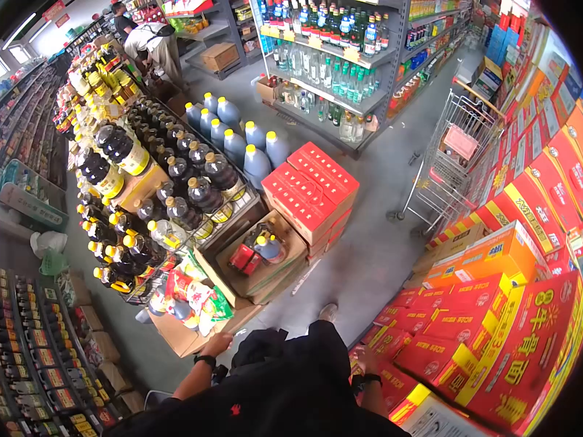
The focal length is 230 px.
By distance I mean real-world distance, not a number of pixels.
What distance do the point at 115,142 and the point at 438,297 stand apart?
1571 mm

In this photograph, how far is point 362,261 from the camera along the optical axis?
66.60 inches

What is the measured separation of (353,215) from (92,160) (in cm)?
176.2

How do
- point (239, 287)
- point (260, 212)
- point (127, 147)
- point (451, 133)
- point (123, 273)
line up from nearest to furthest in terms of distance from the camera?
point (127, 147), point (123, 273), point (239, 287), point (260, 212), point (451, 133)

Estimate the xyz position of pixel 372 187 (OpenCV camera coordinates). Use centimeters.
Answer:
(70.8, -26.7, 187.2)

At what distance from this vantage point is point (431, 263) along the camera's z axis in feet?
4.117

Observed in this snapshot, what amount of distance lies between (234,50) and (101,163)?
2.772m

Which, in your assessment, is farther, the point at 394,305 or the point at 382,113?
the point at 382,113

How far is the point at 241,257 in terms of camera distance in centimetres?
93.2

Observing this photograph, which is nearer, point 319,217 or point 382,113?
point 319,217

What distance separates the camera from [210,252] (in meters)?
0.991

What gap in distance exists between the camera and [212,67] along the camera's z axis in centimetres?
237.0

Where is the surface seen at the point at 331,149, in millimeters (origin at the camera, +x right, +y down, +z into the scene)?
(393, -656, 2057)

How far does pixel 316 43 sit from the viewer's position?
1115 mm

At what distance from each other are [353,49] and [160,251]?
4.739 feet

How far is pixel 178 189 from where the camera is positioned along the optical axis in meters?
0.846

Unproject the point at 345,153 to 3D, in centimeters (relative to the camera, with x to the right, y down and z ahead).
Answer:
(49.0, -58.2, 192.6)

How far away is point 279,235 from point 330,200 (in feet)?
1.053

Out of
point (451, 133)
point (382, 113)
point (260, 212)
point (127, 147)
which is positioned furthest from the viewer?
point (382, 113)

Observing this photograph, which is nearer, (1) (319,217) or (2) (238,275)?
(1) (319,217)

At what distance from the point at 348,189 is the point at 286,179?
0.254 metres

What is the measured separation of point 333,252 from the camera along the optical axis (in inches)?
67.41

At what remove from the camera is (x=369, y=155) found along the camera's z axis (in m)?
1.957
